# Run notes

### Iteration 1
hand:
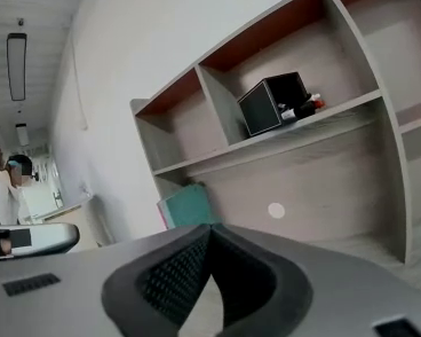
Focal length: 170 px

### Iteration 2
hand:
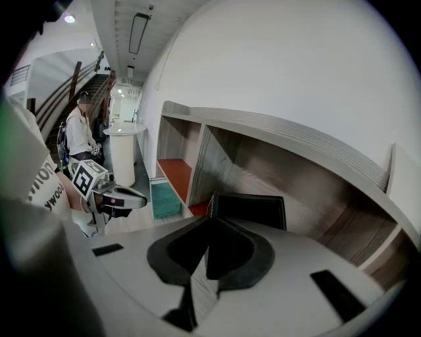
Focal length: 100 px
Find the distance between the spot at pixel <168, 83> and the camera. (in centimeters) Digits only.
68.8

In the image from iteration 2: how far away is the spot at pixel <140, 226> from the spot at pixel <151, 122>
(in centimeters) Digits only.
119.1

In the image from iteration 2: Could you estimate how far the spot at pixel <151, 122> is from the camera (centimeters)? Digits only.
109.6

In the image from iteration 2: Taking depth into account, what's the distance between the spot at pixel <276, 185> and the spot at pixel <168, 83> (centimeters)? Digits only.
108.2

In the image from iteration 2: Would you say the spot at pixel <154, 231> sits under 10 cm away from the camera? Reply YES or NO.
YES.

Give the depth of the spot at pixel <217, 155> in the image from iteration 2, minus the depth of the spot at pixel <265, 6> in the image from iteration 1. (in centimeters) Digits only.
-8.6

